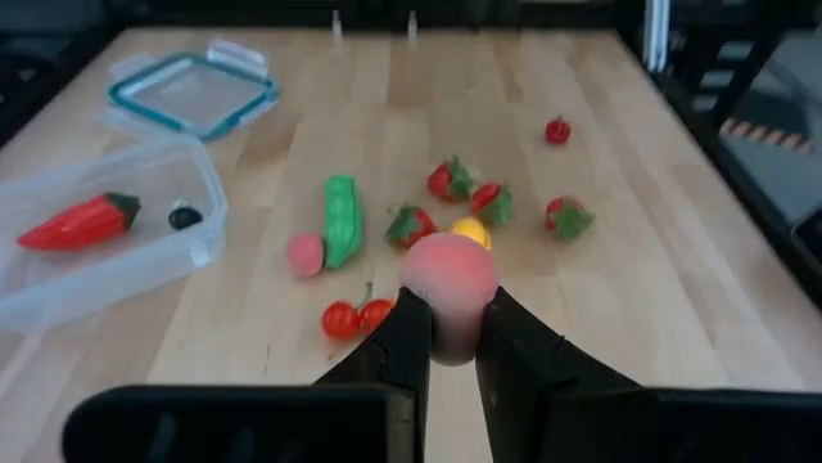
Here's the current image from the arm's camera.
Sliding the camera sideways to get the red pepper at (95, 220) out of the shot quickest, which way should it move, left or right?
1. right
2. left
1.
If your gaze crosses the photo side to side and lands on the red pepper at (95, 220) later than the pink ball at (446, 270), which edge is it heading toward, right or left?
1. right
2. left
2.
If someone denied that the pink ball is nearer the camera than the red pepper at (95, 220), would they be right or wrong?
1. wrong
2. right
1.
